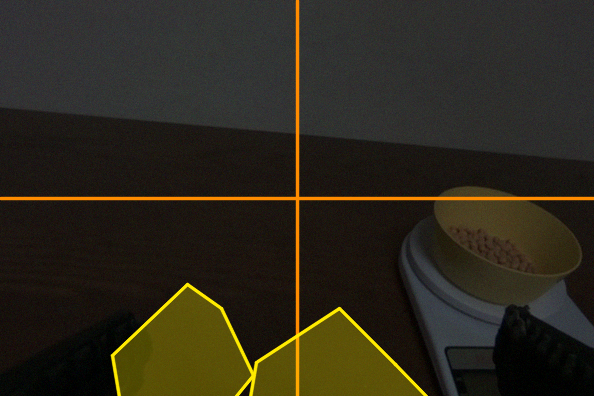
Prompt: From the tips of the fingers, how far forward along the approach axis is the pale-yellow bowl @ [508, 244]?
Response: 232mm more.

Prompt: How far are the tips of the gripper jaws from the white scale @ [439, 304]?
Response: It measures 236mm.

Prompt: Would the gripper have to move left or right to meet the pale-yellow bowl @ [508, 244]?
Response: Should be right.

